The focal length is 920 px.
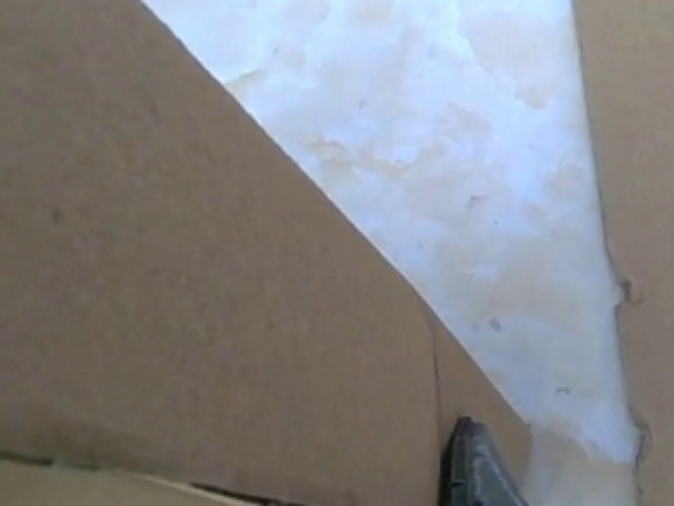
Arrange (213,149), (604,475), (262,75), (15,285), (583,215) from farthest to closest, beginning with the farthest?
(262,75) > (583,215) > (604,475) > (213,149) > (15,285)

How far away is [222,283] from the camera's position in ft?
0.301

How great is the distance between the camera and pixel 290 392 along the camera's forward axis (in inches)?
3.83

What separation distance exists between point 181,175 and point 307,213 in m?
0.028

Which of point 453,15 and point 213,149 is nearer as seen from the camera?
point 213,149

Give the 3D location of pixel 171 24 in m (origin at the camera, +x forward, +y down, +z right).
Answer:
(0.275, -0.065, -0.046)

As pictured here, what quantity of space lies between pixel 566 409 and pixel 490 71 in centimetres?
8.9

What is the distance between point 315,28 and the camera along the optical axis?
25.7 centimetres

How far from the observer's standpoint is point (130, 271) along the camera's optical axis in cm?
7.9

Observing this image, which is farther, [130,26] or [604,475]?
[604,475]

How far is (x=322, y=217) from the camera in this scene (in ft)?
0.389

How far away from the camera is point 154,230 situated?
83 mm

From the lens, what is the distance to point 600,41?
22.4cm

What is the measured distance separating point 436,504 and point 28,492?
16.2cm

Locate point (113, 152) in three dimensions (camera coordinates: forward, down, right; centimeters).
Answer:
(8.0, -0.8, -1.8)

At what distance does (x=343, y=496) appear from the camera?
100 millimetres

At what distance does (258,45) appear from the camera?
26.2cm

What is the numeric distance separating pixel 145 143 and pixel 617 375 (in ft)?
0.463

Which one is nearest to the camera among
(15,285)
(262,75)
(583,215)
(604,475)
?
(15,285)

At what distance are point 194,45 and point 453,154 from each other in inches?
3.38

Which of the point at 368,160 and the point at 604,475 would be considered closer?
the point at 604,475

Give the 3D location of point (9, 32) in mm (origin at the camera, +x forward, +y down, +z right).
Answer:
(71, -16, -23)

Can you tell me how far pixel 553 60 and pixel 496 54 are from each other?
0.015 m
